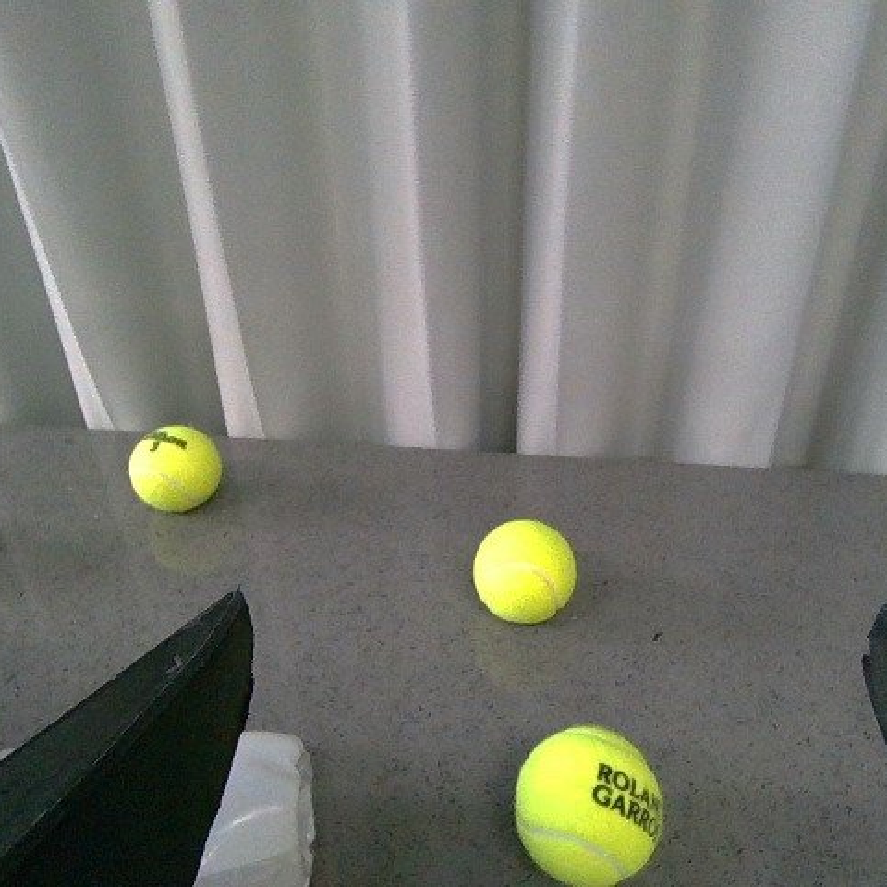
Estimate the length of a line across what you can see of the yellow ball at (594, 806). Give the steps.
Real size: about 6.6 cm
Endpoints: (516, 806), (662, 806)
Apparent size = 662 - 516 = 146 px
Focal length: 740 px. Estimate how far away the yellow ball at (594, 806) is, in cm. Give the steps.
Depth = focal length * real size / apparent size = 740 * 6.6 / 146 = 33.5 cm
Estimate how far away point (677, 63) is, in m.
0.531
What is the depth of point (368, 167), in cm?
58.2
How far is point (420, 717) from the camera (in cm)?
42.8
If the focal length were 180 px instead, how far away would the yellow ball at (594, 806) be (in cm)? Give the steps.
Depth = focal length * real size / apparent size = 180 * 6.6 / 146 = 8.1 cm
